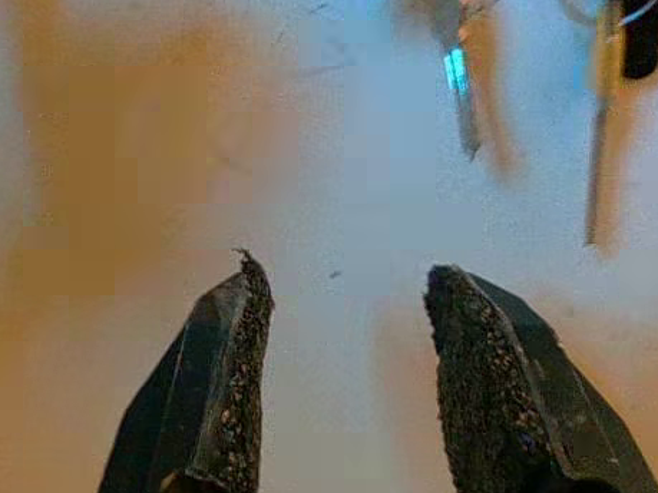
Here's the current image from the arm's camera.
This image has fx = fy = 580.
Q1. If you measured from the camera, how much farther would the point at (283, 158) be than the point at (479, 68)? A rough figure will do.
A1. The depth gap between the point at (479, 68) and the farther point at (283, 158) is 0.03 m.

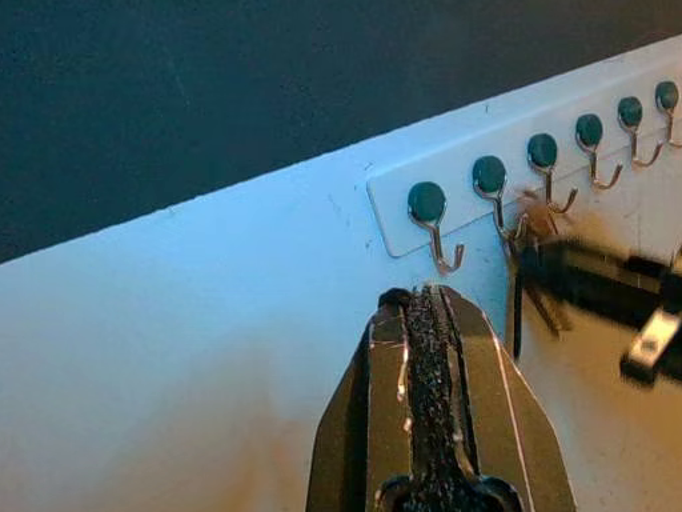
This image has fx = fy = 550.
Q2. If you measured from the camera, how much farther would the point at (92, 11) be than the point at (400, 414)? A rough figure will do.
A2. The depth gap between the point at (400, 414) and the farther point at (92, 11) is 0.09 m.

